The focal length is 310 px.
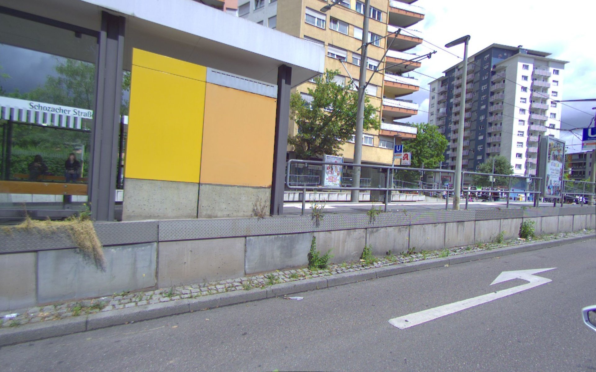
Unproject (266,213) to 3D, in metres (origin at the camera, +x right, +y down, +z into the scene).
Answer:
(-0.54, 0.38, 4.83)

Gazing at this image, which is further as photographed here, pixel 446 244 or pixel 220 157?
pixel 446 244

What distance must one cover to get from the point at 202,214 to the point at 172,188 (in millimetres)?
525

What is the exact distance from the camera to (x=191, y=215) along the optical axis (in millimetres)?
4170

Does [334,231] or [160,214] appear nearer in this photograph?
[160,214]

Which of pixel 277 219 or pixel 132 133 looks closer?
pixel 132 133

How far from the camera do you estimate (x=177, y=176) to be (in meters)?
4.09

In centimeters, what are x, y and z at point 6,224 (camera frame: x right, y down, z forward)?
(-308, 36, 320)

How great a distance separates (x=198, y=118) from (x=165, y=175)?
87cm

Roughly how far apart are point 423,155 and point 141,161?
4495 cm

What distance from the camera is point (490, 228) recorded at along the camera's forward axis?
808 cm

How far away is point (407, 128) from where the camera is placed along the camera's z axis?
120ft

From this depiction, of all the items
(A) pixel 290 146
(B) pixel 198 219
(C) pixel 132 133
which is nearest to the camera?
(C) pixel 132 133

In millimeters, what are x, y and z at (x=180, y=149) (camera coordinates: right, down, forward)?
(-1606, -499, 4087)

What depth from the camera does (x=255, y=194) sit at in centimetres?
465

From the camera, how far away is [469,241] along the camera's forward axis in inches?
288

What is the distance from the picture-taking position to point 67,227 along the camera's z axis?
343 centimetres

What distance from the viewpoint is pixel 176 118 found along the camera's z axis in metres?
4.03

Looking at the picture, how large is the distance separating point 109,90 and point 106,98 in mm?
129

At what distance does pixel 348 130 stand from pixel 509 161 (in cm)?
7093

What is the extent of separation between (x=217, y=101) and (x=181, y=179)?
1174 mm

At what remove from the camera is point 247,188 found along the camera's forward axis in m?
4.58

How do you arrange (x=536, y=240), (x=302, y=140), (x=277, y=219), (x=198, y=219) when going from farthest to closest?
(x=302, y=140) → (x=536, y=240) → (x=277, y=219) → (x=198, y=219)
